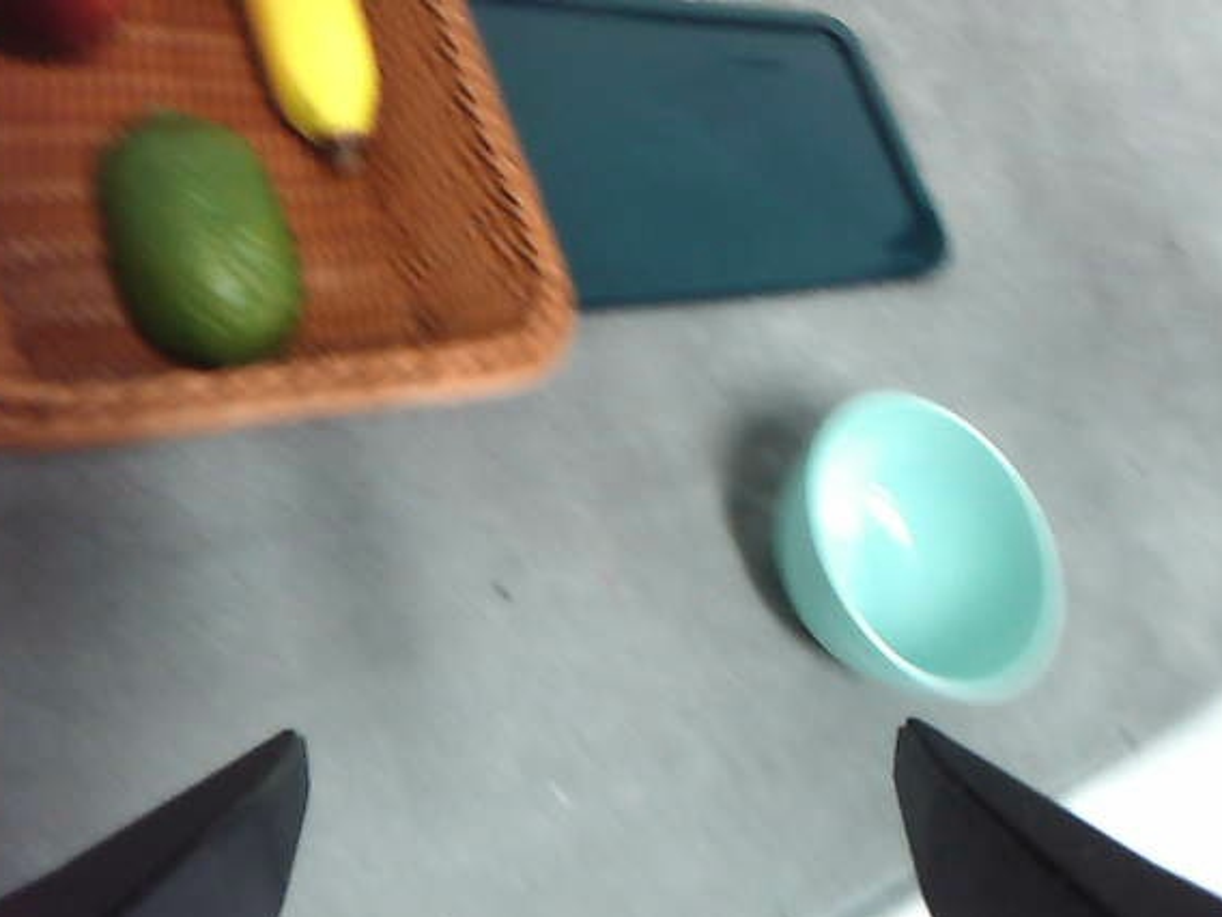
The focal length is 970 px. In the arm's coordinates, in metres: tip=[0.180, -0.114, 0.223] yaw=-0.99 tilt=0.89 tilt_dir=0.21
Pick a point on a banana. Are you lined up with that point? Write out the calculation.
Banana: pixel (315, 44)
Spot straight below the gripper: (325, 894)
Offset right in the image ≈ -0.047 m
Offset up in the image ≈ 0.266 m
Image right, in the arm's axes = (cos(yaw), sin(yaw)) = (cos(-0.99), sin(-0.99)) = (0.549, -0.836)
Image up, in the arm's axes = (-sin(yaw), cos(yaw)) = (0.836, 0.549)
Move = offset right × image right + offset up × image up = -0.047 × (0.549, -0.836) + 0.266 × (0.836, 0.549) = (0.197, 0.185) m
New position = tip + move = (0.180, -0.114) + (0.197, 0.185) = (0.377, 0.071) m
Distance to move = √(0.197² + 0.185²) = 0.270 m
Lined up (within 0.02 m)? 0.270 ≥ 0.02, so no
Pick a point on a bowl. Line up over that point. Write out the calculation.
Bowl: pixel (917, 554)
Spot straight below the gripper: (325, 894)
Offset right in the image ≈ 0.241 m
Offset up in the image ≈ 0.150 m
Image right, in the arm's axes = (cos(yaw), sin(yaw)) = (cos(-0.99), sin(-0.99)) = (0.549, -0.836)
Image up, in the arm's axes = (-sin(yaw), cos(yaw)) = (0.836, 0.549)
Move = offset right × image right + offset up × image up = 0.241 × (0.549, -0.836) + 0.150 × (0.836, 0.549) = (0.258, -0.119) m
New position = tip + move = (0.180, -0.114) + (0.258, -0.119) = (0.438, -0.233) m
Distance to move = √(0.258² + (-0.119)²) = 0.284 m
Lined up to begin with (within 0.02 m)? 0.284 ≥ 0.02, so no
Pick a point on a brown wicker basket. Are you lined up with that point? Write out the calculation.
Brown wicker basket: pixel (439, 285)
Spot straight below the gripper: (325, 894)
Offset right in the image ≈ 0.010 m
Offset up in the image ≈ 0.205 m
Image right, in the arm's axes = (cos(yaw), sin(yaw)) = (cos(-0.99), sin(-0.99)) = (0.549, -0.836)
Image up, in the arm's axes = (-sin(yaw), cos(yaw)) = (0.836, 0.549)
Move = offset right × image right + offset up × image up = 0.010 × (0.549, -0.836) + 0.205 × (0.836, 0.549) = (0.177, 0.104) m
New position = tip + move = (0.180, -0.114) + (0.177, 0.104) = (0.357, -0.010) m
Distance to move = √(0.177² + 0.104²) = 0.205 m
Lined up (within 0.02 m)? 0.205 ≥ 0.02, so no
